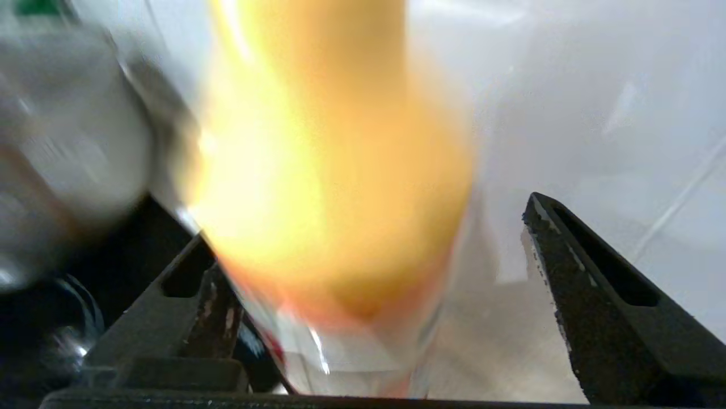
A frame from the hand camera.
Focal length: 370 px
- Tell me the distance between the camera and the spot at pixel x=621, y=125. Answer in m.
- Roughly 0.129 meters from the viewpoint.
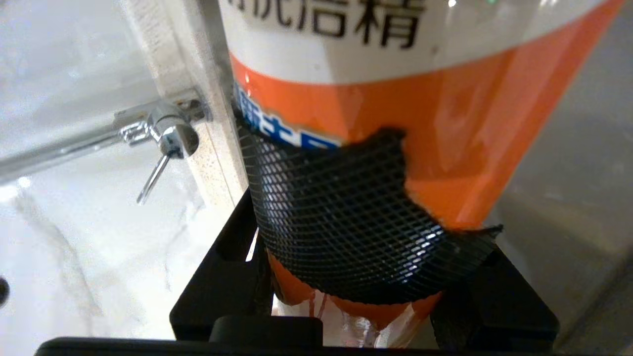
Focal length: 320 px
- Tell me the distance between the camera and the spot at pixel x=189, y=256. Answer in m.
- Roughly 0.622 meters from the viewpoint.
